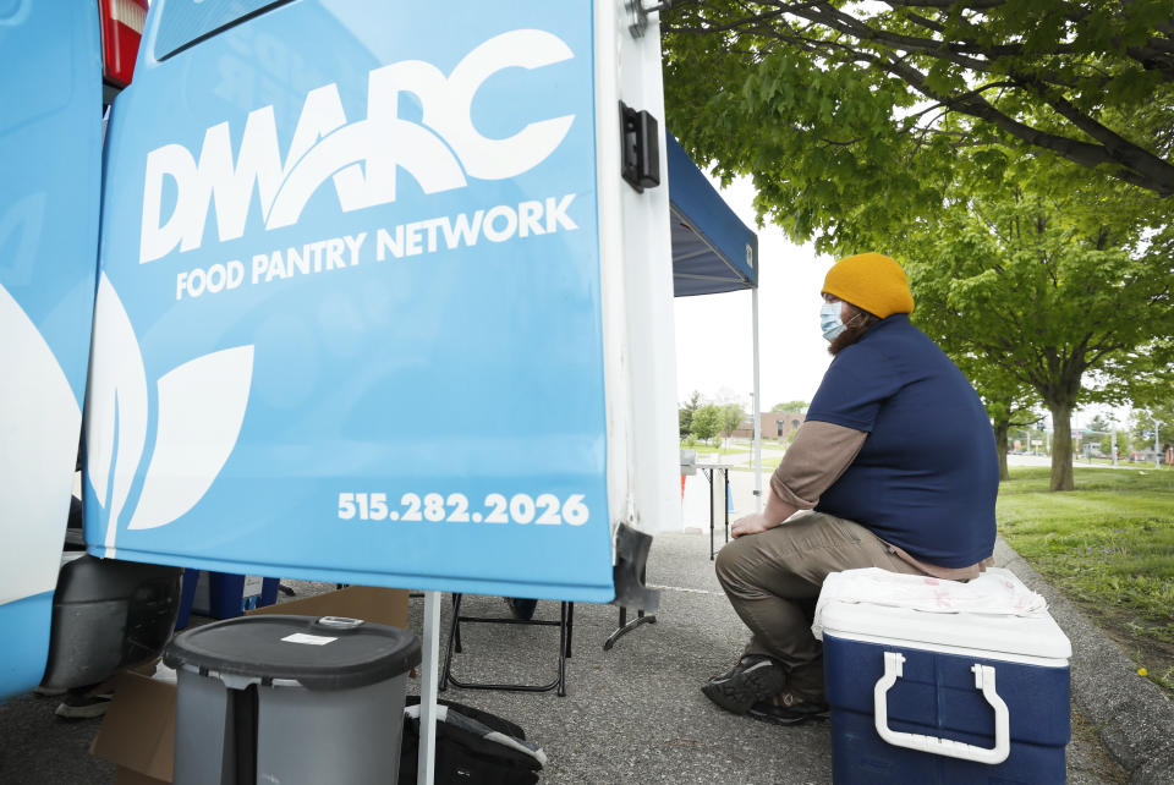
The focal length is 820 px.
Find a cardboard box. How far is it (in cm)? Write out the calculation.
Position in the image: (155, 698)
Edges: (97, 755), (405, 591)
Span in pixels = sqrt((405 - 97)^2 + (755 - 591)^2) = 349 px
True span ≈ 72.1 cm
Depth = focal length * true span / span in pixels = 820 * 72.1 / 349 = 169.4 cm
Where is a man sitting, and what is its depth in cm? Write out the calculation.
Position in the image: (856, 488)
Edges: (764, 719), (904, 275)
Span in pixels = sqrt((904 - 764)^2 + (719 - 275)^2) = 466 px
True span ≈ 126.3 cm
Depth = focal length * true span / span in pixels = 820 * 126.3 / 466 = 222.2 cm
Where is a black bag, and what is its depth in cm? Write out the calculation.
Position in the image: (471, 748)
Edges: (404, 736), (543, 761)
Span in pixels = sqrt((543 - 404)^2 + (761 - 736)^2) = 141 px
True span ≈ 30.5 cm
Depth = focal length * true span / span in pixels = 820 * 30.5 / 141 = 177.4 cm
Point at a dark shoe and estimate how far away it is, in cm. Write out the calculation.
Position in the image: (746, 684)
Edges: (707, 697), (784, 669)
Span in pixels = sqrt((784 - 707)^2 + (697 - 669)^2) = 82 px
True span ≈ 24.1 cm
Depth = focal length * true span / span in pixels = 820 * 24.1 / 82 = 241.0 cm
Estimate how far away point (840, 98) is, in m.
3.58
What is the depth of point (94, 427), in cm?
141.9
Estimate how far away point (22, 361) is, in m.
1.32
